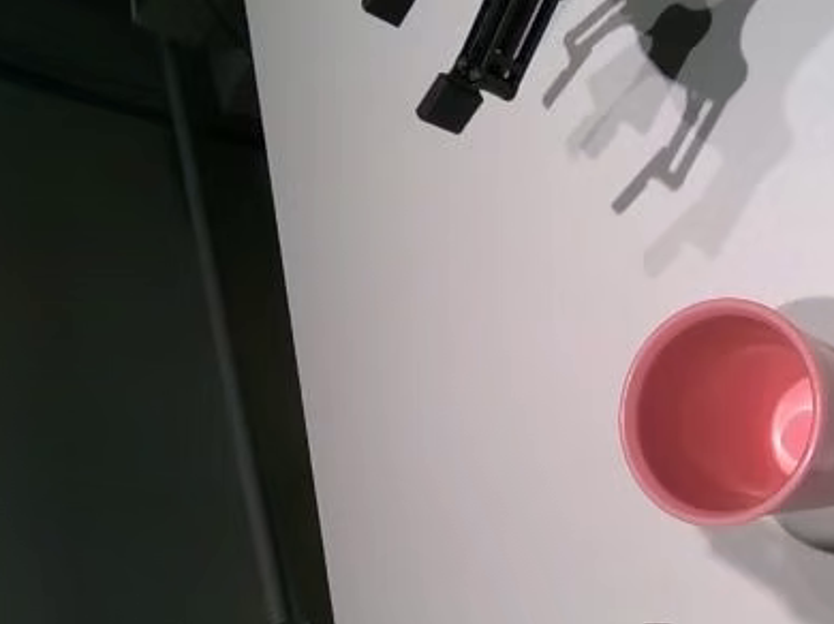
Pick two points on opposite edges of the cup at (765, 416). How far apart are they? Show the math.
True size ≈ 6.0 cm
Opposite edges: (745, 303), (782, 511)
Apparent size = √((782 − 745)² + (511 − 303)²) = 211 px
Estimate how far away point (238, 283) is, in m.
1.34
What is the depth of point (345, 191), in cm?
58.5
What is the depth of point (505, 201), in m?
0.45
